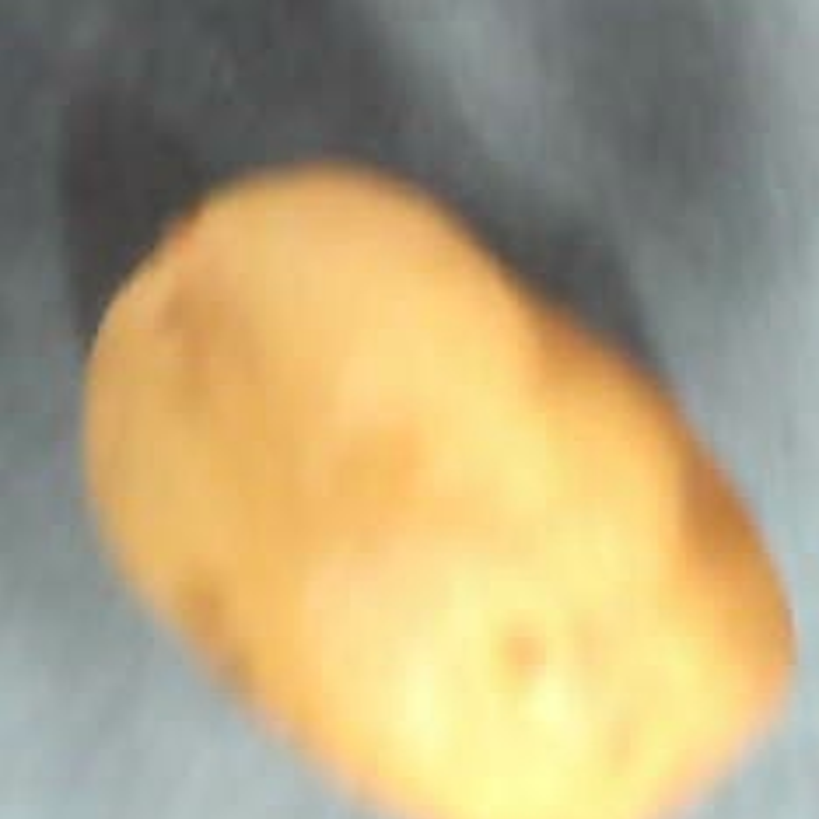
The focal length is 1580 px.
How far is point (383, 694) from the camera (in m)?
0.170
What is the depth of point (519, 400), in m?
0.173
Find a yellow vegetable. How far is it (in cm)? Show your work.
Pixel: (453, 544)
Edges: (152, 255), (703, 788)
Apparent size = sqrt((703 - 152)^2 + (788 - 255)^2) = 767 px
Actual size: about 9.0 cm
Distance from the camera = focal length * actual size / apparent size = 1580 * 9.0 / 767 = 18.5 cm
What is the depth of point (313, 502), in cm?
16.9
